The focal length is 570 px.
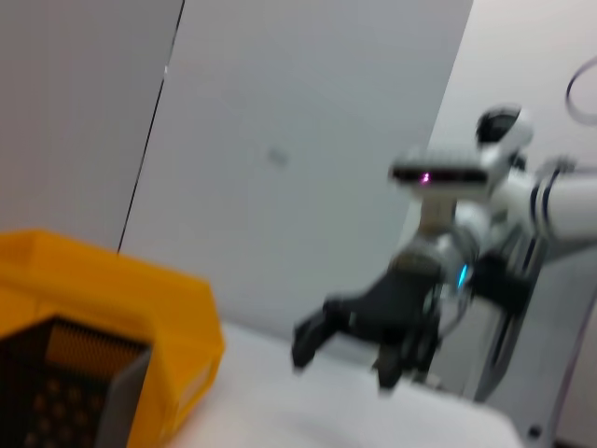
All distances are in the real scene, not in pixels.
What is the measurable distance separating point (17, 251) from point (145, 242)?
336 millimetres

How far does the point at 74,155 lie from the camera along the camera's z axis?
27.04 inches

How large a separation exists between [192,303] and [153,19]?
17.06 inches

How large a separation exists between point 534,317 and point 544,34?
4.159ft

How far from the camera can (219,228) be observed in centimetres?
85.5

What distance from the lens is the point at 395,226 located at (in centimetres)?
82.8

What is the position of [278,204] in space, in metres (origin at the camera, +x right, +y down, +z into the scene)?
(-0.021, -0.032, 0.844)

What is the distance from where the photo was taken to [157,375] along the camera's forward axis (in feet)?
1.352

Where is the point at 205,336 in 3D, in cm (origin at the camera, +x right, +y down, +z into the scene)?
(-8.3, 10.6, 54.7)

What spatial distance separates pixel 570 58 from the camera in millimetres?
2441

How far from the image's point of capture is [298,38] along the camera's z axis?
0.823 m

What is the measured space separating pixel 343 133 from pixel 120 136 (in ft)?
1.028

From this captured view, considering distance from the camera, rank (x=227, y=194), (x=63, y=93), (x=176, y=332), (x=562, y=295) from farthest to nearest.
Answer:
(x=562, y=295) > (x=227, y=194) > (x=63, y=93) > (x=176, y=332)

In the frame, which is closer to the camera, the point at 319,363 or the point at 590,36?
the point at 319,363

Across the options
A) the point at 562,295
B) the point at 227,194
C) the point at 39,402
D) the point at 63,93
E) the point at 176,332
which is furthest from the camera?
the point at 562,295

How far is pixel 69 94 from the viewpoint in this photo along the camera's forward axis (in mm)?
644

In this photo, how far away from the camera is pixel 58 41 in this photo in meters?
0.600

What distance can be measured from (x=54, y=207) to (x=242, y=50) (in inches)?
13.76

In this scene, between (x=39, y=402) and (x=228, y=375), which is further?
(x=228, y=375)

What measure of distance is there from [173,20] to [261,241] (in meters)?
0.346

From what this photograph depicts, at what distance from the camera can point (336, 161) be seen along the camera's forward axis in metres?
0.831

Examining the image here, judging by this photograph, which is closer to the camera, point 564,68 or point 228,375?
point 228,375

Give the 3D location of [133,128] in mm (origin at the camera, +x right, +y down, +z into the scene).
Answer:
(-226, -140, 814)
